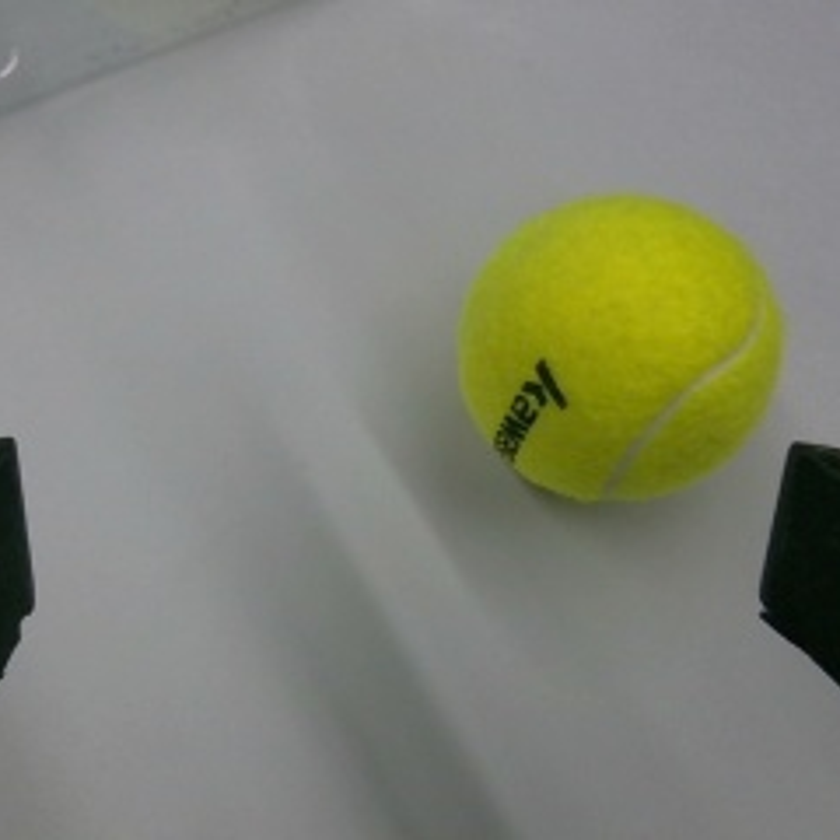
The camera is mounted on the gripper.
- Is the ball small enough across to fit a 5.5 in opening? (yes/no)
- Yes
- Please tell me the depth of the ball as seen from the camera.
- 5.3 in
